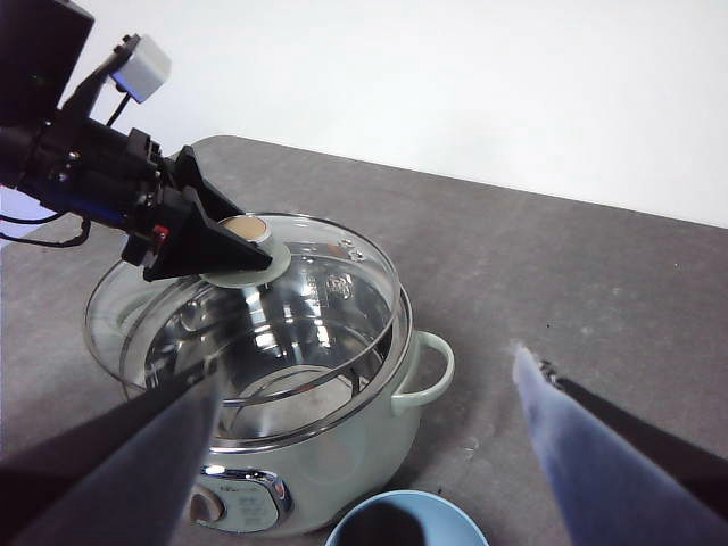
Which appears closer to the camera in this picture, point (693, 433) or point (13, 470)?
point (13, 470)

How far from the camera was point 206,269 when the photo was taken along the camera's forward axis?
0.378m

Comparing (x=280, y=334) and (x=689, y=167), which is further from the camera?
(x=689, y=167)

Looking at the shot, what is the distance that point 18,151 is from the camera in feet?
0.945

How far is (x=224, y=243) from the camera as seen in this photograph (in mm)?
370

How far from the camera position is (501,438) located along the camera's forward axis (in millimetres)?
478

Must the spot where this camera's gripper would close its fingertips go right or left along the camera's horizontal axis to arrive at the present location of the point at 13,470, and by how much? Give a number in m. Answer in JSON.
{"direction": "left", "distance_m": 0.048}

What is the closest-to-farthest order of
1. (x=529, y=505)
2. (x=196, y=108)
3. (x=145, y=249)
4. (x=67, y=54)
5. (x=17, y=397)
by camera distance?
(x=67, y=54)
(x=145, y=249)
(x=529, y=505)
(x=17, y=397)
(x=196, y=108)

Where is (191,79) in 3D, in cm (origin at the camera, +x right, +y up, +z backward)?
(-36.9, 39.2, -104.8)

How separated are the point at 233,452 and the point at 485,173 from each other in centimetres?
64.6

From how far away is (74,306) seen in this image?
0.674 m

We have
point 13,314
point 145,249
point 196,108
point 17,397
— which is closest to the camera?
point 145,249

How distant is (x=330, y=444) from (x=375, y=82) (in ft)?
2.170

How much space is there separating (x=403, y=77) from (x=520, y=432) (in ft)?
1.907

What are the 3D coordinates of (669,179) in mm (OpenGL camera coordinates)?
(406, 127, -706)

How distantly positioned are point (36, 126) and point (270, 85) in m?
0.724

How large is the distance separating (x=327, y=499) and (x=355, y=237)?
225 mm

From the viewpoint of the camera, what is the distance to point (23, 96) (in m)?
0.279

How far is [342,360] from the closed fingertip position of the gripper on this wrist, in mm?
392

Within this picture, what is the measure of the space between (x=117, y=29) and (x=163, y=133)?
0.749 feet

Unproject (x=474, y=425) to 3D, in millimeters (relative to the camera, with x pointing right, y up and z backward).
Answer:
(97, -148, -491)

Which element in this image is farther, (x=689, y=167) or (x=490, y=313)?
(x=689, y=167)

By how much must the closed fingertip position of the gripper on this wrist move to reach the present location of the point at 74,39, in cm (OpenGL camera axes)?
(-16.0, 15.1, -14.3)

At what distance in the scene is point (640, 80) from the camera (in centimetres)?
65.6

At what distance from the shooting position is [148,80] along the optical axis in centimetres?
32.8

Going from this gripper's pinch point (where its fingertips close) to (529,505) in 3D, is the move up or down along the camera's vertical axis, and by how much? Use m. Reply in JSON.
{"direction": "down", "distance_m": 0.169}

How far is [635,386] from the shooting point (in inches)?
20.08
